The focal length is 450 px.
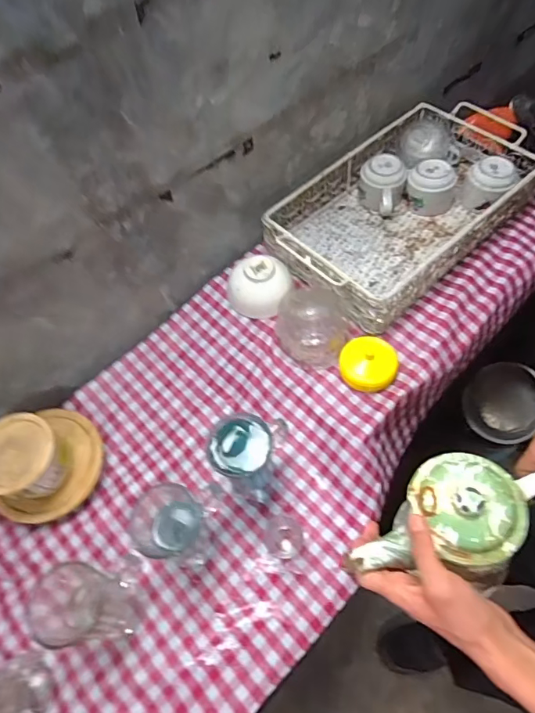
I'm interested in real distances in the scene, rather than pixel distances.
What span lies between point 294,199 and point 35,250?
40.6 cm

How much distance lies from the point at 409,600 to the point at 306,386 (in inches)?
13.19

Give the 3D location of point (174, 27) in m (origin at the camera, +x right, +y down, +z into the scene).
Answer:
(-0.095, -0.336, 0.462)

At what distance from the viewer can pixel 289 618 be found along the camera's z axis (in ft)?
1.765

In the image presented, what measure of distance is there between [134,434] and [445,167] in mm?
665

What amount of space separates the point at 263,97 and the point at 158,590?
650 millimetres

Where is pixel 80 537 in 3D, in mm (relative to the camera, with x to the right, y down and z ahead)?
(-242, 235, 585)

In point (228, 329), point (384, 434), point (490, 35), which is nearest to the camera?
point (384, 434)

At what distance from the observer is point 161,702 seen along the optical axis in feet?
1.654

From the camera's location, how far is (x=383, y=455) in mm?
627

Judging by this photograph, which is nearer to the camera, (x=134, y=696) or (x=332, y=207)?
(x=134, y=696)

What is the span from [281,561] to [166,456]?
21.1cm

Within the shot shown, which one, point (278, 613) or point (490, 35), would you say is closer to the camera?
point (278, 613)

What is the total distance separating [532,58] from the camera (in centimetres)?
104.8

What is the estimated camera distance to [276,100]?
2.023 feet

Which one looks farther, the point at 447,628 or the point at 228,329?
the point at 228,329

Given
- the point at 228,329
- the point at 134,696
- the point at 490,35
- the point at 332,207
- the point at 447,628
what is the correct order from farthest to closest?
the point at 490,35
the point at 332,207
the point at 228,329
the point at 134,696
the point at 447,628

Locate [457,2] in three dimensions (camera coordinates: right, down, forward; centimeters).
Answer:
(32.7, -60.6, 77.5)

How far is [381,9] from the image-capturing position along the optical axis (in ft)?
2.152

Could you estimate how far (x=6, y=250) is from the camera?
487mm

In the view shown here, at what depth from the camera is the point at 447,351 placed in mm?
660

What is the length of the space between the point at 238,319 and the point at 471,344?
0.361 m

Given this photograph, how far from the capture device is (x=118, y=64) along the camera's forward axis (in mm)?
446
